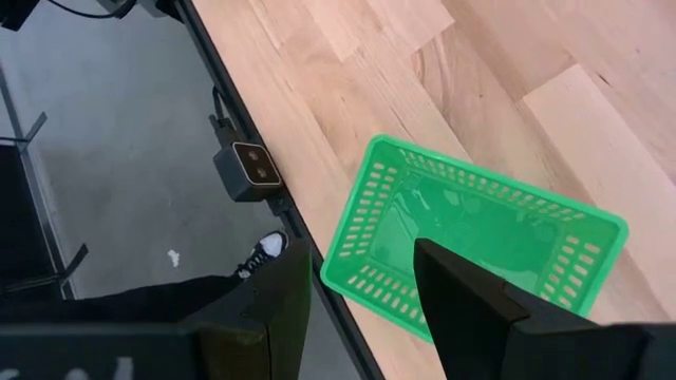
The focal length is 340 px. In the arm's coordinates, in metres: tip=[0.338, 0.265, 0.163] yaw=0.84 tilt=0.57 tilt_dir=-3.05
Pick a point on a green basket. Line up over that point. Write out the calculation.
Green basket: pixel (543, 239)
Where the gripper would land: (442, 219)
Gap right in the picture: about 0.069 m
Gap up in the picture: about -0.012 m
Picture right, in the arm's axes = (cos(yaw), sin(yaw)) = (cos(0.84), sin(0.84)) = (0.667, 0.745)
Picture up, in the arm's axes = (-sin(yaw), cos(yaw)) = (-0.745, 0.667)
Move = gap right * picture right + gap up * picture up = 0.069 * (0.667, 0.745) + (-0.012) * (-0.745, 0.667) = (0.055, 0.043) m
Goal = tip + move = (0.338, 0.265) + (0.055, 0.043) = (0.393, 0.308) m
Length of the move = sqrt(0.055^2 + 0.043^2) = 0.070 m
Already lined up (within 0.02 m)? 0.070 >= 0.02, so no
